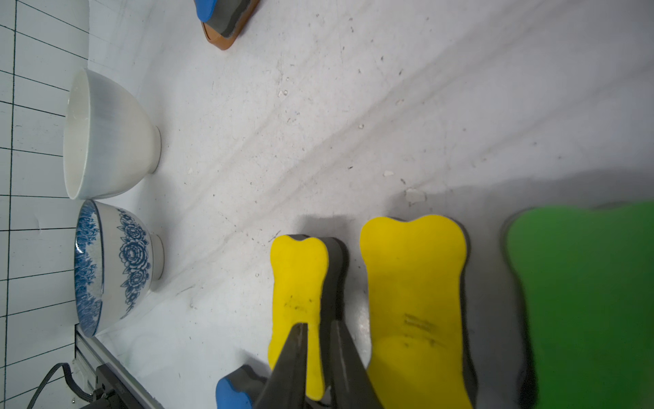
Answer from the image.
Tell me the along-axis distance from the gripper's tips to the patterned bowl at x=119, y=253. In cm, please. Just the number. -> 9.3
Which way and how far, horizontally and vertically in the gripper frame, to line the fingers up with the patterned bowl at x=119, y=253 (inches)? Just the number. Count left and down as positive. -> (6.7, 1.3)
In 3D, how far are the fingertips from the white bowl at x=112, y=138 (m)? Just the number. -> 0.240
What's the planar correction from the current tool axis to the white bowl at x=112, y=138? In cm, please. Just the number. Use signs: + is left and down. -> (18.6, -4.6)
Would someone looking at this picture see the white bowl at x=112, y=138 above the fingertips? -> yes
